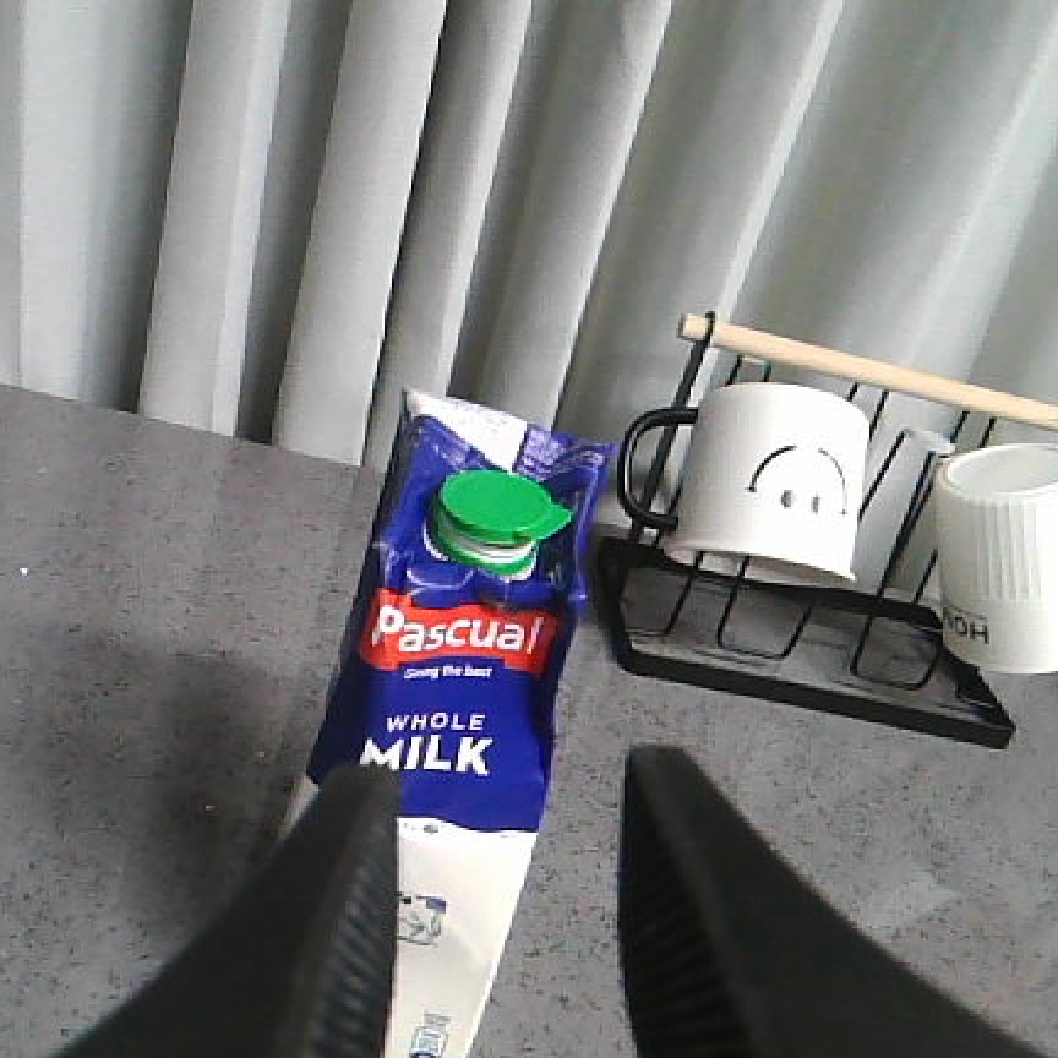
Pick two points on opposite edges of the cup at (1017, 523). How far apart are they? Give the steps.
Real size ≈ 11.8 cm
Endpoints: (1013, 444), (1027, 671)
Apparent size = √((1027 - 1013)² + (671 - 444)²) = 227 px
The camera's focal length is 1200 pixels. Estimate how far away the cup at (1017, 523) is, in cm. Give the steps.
Depth = focal length × real size / apparent size = 1200 × 11.8 / 227 = 62.4 cm
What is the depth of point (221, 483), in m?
0.696
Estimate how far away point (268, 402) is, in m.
0.783
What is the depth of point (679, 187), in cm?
71.5
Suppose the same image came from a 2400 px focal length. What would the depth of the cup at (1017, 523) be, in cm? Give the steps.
Depth = focal length × real size / apparent size = 2400 × 11.8 / 227 = 124.8 cm
